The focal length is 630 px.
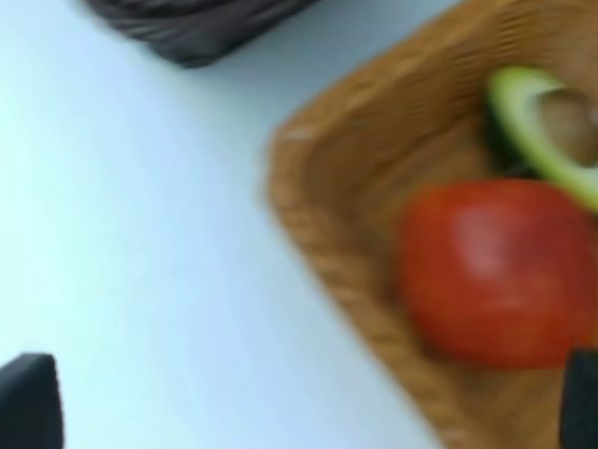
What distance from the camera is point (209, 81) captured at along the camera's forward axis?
1.026 ft

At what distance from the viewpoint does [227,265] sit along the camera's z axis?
295 millimetres

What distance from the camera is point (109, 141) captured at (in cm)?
30.2

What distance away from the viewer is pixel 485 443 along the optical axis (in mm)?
230

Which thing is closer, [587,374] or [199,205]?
[587,374]

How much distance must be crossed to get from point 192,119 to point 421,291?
143 millimetres

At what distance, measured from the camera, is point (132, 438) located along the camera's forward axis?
0.279 m

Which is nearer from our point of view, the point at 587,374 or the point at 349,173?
the point at 587,374

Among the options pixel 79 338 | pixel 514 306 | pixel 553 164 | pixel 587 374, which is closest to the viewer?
pixel 587 374

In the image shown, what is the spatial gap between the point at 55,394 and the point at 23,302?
0.191 metres

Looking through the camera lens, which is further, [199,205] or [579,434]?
[199,205]

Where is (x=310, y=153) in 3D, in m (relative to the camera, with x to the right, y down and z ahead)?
(0.004, -0.027, 0.243)

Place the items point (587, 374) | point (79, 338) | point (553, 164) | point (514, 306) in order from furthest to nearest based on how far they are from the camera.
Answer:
1. point (79, 338)
2. point (553, 164)
3. point (514, 306)
4. point (587, 374)

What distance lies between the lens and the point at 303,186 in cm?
24.4

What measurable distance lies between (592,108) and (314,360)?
16.2cm

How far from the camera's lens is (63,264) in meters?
0.290

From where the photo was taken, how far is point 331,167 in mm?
262

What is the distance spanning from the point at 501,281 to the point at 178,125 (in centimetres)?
16.9

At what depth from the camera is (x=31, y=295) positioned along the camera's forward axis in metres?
0.287

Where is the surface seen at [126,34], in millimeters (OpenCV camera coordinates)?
(-63, -69, 231)

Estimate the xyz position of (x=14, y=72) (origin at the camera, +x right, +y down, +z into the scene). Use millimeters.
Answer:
(-136, -73, 306)

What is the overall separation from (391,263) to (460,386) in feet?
0.197

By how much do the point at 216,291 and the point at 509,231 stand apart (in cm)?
13.5
